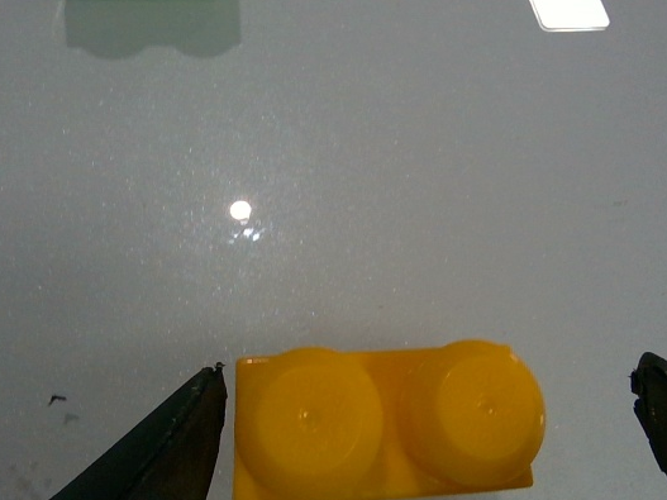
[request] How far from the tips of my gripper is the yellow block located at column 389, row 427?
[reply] 14 mm
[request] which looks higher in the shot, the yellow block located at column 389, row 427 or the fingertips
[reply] the fingertips
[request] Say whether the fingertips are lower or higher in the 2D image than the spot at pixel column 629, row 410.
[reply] higher
